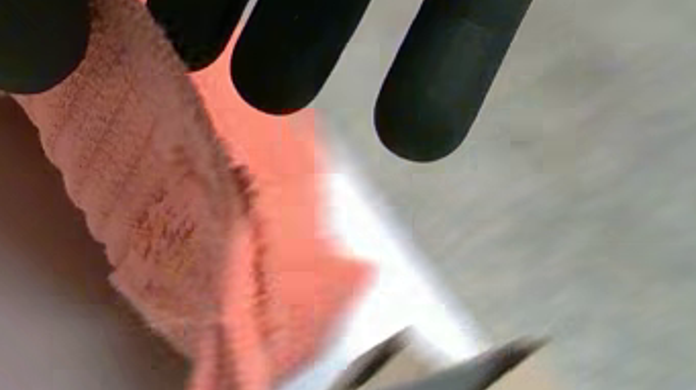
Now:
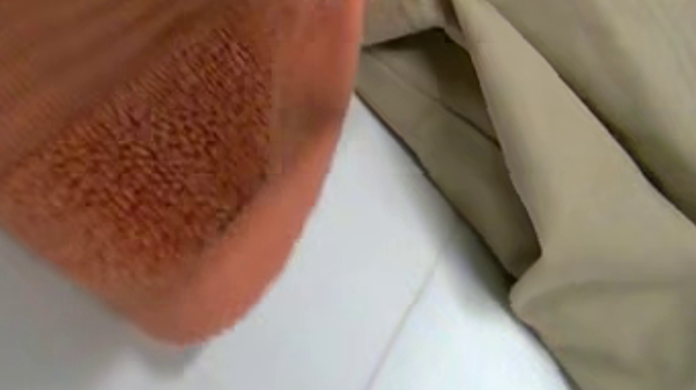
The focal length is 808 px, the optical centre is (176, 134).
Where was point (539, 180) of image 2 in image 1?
out of view
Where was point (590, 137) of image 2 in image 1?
out of view
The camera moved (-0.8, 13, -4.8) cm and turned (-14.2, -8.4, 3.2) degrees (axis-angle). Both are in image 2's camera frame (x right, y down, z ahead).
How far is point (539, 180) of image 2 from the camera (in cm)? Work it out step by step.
Same point in image 1: out of view, so can't triangulate
Depth: about 21.0 cm
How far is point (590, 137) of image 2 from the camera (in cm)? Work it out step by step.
Same point in image 1: out of view, so can't triangulate
Depth: about 21.9 cm
